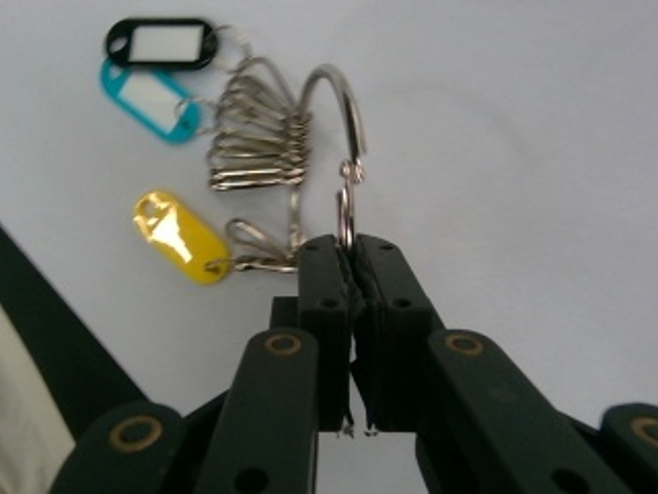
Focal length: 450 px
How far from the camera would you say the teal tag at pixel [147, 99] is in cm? 17.8
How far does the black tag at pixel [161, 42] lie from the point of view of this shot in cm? 17.3
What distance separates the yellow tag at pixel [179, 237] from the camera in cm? 17.9
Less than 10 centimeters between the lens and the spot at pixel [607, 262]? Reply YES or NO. NO.
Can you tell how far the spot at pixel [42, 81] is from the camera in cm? 18.4
